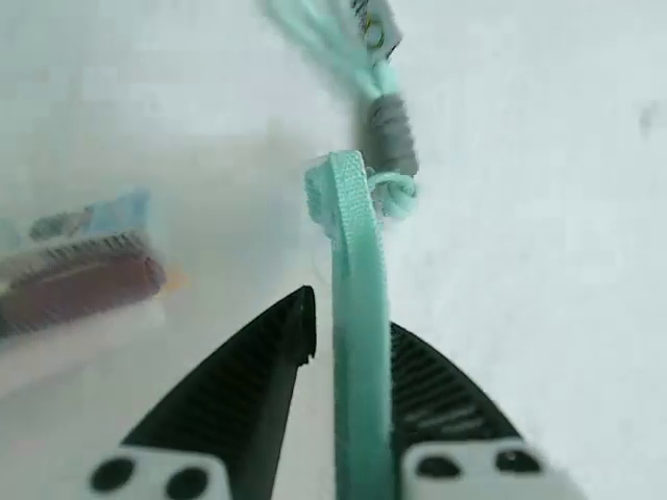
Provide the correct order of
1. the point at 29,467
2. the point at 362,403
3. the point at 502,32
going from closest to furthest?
the point at 362,403
the point at 29,467
the point at 502,32

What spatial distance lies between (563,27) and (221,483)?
253 millimetres

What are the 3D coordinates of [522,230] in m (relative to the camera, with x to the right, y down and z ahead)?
(0.081, -0.009, 0.212)

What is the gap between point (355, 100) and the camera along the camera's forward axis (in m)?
0.210

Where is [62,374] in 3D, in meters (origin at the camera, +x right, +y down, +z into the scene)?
(-0.103, 0.045, 0.172)

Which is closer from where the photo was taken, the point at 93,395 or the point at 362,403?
the point at 362,403

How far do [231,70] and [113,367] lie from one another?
128mm

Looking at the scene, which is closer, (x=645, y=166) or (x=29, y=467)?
(x=29, y=467)

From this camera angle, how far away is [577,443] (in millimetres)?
202

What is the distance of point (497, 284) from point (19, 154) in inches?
7.82

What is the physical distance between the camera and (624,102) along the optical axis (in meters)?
0.233

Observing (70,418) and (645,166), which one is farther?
(645,166)

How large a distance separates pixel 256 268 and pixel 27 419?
0.318 feet

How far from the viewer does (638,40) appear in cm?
24.2

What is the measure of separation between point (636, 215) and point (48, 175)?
256 millimetres

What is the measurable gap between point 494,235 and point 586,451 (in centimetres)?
10.0

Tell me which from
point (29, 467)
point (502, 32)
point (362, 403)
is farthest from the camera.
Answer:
point (502, 32)

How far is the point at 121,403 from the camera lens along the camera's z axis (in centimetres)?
17.5

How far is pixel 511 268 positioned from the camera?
0.683ft

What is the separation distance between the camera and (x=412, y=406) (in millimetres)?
93

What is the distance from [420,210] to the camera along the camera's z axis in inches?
8.05

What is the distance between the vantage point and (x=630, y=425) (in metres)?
0.208

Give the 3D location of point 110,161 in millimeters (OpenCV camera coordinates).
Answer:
(-90, -34, 184)
